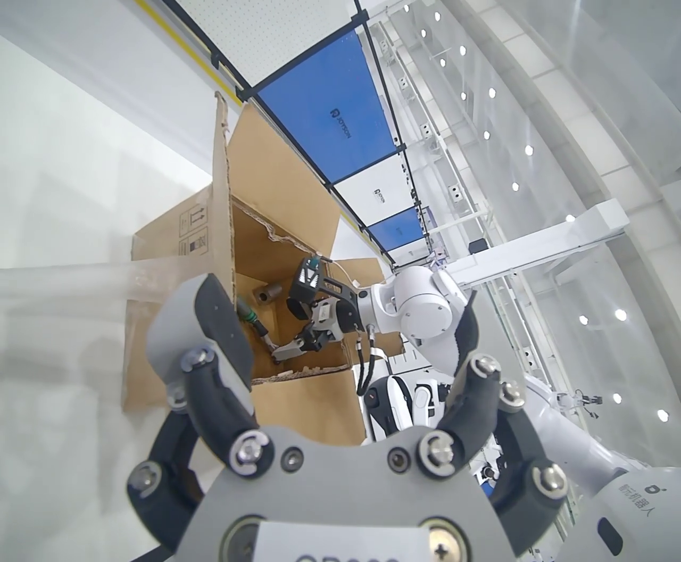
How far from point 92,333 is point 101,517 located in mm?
187

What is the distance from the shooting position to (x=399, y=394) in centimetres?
229.5

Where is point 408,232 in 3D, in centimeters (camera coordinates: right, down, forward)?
(120.4, -96.9, 506.0)

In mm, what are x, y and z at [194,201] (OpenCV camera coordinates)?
(-190, -99, 308)

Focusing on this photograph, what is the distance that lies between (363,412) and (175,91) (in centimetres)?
271.1

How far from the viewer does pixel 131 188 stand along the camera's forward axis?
37.0 cm

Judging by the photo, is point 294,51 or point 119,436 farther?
point 294,51

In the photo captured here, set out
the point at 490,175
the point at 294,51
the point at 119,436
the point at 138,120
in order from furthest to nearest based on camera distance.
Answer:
the point at 490,175, the point at 294,51, the point at 138,120, the point at 119,436

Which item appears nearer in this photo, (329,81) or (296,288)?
(296,288)

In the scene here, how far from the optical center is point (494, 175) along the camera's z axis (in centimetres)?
638.5

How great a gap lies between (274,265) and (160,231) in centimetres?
21.5

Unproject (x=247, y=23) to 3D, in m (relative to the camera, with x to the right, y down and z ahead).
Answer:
(-0.708, -1.794, 1.650)

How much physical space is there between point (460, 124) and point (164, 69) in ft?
23.077

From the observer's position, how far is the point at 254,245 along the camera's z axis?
43.1 cm

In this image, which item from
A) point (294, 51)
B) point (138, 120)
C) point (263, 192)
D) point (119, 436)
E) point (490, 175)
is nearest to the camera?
point (119, 436)

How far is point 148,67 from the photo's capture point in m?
1.281

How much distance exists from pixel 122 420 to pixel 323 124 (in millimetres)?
2867

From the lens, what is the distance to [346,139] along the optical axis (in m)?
2.764

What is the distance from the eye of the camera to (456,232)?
6510 mm

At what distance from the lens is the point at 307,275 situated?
349 mm

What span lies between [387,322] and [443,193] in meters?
6.601

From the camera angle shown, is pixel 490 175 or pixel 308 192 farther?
pixel 490 175

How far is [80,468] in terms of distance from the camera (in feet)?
0.736
